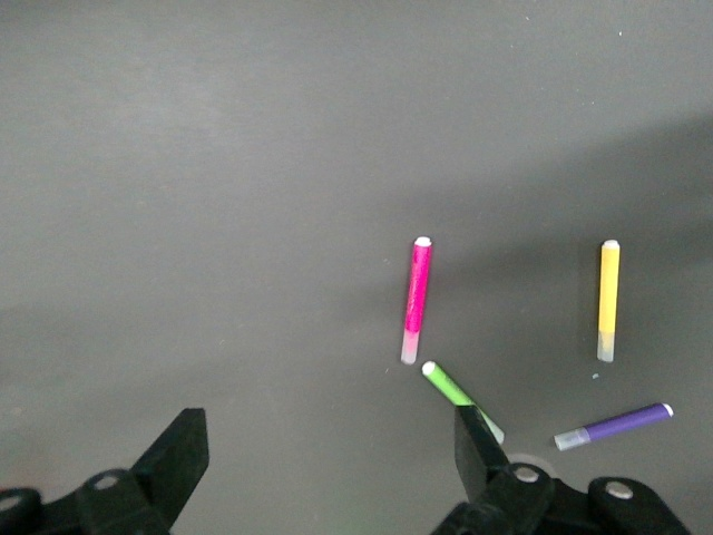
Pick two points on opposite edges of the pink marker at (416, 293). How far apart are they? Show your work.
Actual size ≈ 13.5 cm
Endpoints: (408, 364), (423, 236)
Size in the image = √((423 - 408)² + (364 - 236)²) = 129 px
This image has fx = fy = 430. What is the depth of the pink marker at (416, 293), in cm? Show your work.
Depth = focal length × actual size / size in the image = 430 × 13.5 / 129 = 45.0 cm
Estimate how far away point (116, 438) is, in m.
0.470
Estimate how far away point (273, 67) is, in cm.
36.4
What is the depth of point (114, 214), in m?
0.397
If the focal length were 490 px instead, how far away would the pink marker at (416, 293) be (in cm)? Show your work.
Depth = focal length × actual size / size in the image = 490 × 13.5 / 129 = 51.3 cm
